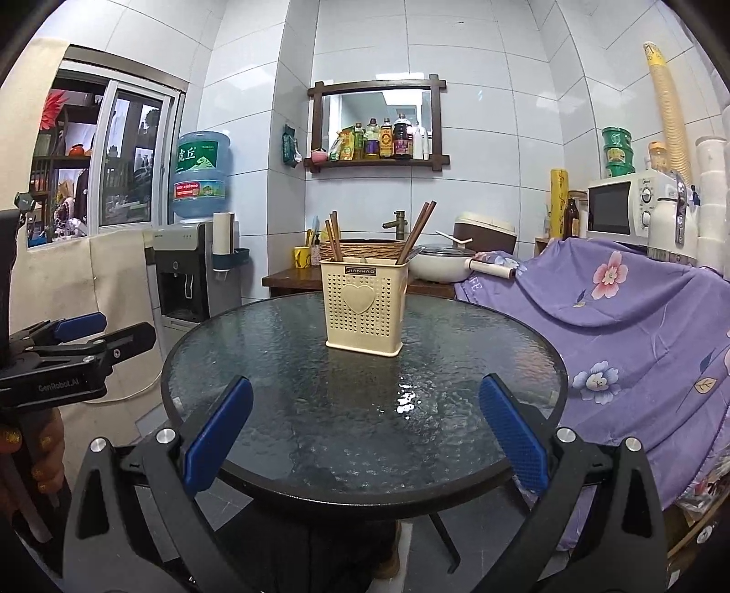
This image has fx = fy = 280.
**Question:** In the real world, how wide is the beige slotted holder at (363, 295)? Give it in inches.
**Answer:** 5.4 in

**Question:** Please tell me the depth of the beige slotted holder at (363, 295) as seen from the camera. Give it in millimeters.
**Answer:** 456 mm

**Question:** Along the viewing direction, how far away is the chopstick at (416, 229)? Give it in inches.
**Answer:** 16.8 in

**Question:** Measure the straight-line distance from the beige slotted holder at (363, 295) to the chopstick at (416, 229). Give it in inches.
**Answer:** 5.3 in

